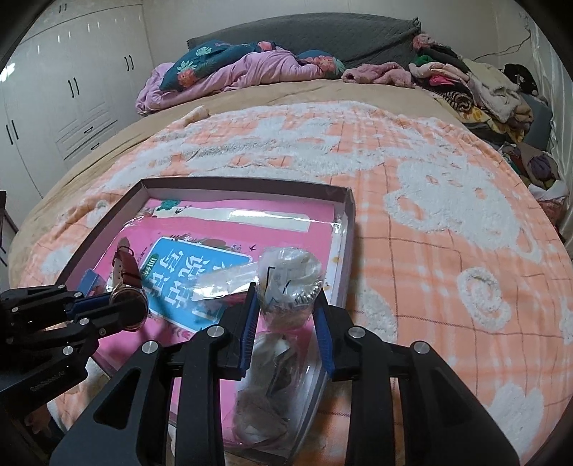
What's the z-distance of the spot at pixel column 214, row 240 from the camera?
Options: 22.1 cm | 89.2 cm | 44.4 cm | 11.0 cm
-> 22.1 cm
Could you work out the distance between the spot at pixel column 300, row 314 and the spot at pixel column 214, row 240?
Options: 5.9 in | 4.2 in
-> 5.9 in
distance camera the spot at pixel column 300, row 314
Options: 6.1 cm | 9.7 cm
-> 9.7 cm
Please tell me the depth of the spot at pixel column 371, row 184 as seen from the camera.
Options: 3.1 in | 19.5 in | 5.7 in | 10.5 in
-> 10.5 in
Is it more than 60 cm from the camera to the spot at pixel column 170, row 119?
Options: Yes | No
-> Yes
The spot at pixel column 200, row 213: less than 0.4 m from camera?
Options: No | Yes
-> Yes
